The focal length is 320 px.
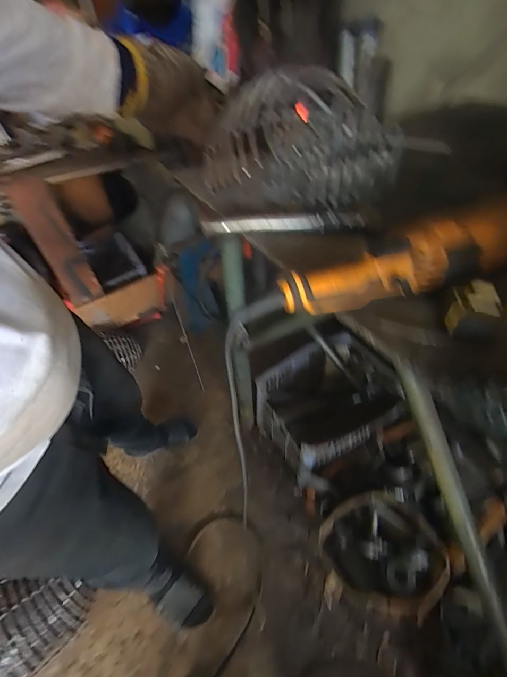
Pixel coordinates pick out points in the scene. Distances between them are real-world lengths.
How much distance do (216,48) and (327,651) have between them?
1784 millimetres

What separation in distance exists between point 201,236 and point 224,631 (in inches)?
51.40

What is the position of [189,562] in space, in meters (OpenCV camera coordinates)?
(-0.180, 0.633, 0.900)

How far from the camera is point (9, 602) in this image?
2.521 ft

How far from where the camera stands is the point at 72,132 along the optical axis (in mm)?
1420

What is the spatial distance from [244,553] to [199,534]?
5.88 inches

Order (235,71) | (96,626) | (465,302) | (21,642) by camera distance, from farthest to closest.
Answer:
(235,71), (96,626), (21,642), (465,302)

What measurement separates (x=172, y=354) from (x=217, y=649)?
1.034 m

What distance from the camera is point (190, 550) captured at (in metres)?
0.925

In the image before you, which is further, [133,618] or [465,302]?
[133,618]

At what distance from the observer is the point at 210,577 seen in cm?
87.1

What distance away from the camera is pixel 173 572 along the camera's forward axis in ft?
2.771

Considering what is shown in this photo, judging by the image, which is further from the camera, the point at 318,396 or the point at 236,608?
the point at 318,396

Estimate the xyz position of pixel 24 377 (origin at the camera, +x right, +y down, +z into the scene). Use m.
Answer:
(-0.194, 0.033, 0.270)

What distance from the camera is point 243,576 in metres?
0.861

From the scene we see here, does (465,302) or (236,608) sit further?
(236,608)

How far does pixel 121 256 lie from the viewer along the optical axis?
5.880 ft

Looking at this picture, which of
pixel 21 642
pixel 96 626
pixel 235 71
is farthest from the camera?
pixel 235 71

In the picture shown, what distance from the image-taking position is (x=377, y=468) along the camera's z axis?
930mm

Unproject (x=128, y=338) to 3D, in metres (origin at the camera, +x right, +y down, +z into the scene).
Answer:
(-0.561, 0.001, 1.425)

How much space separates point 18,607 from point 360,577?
823 mm

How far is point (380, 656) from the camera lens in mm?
759

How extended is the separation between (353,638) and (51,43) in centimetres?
122.0
